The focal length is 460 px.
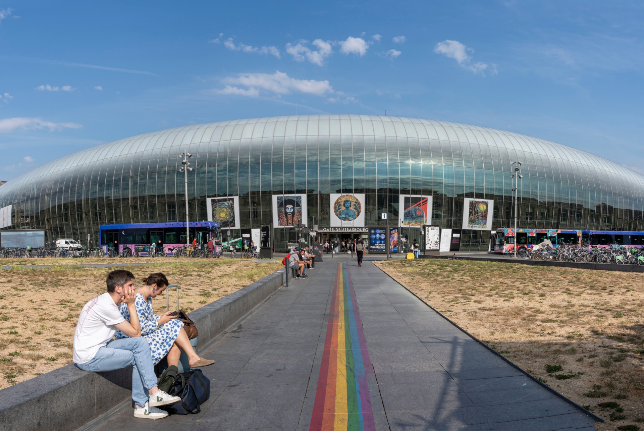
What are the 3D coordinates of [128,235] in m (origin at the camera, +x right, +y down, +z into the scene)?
(-19.39, 1.98, 46.38)

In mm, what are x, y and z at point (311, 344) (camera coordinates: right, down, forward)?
(-194, 2299, 8227)

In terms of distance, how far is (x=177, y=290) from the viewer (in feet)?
28.6

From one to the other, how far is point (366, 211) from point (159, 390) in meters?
58.4

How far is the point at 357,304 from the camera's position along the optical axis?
13.5 m

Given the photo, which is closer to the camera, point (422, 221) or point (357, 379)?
point (357, 379)

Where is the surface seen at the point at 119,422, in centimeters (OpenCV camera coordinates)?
(-205, 210, 470)

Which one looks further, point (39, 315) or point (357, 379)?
point (39, 315)

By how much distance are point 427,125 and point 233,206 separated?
30.6 meters

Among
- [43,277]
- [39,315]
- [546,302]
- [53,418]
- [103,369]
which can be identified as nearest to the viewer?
[53,418]

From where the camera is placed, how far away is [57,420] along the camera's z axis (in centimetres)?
413

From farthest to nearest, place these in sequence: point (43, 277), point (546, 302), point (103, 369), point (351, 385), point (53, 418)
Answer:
point (43, 277), point (546, 302), point (351, 385), point (103, 369), point (53, 418)

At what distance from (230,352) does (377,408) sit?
3419 millimetres

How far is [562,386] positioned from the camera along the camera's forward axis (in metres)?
5.70

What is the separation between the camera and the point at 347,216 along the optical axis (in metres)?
62.5

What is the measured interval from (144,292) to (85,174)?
3019 inches

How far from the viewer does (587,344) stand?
25.3ft

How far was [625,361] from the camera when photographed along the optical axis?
261 inches

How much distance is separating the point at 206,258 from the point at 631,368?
33969 mm

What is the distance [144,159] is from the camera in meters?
68.5

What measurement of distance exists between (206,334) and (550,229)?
5835 centimetres

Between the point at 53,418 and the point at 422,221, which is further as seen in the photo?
the point at 422,221

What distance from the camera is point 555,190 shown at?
7125 centimetres
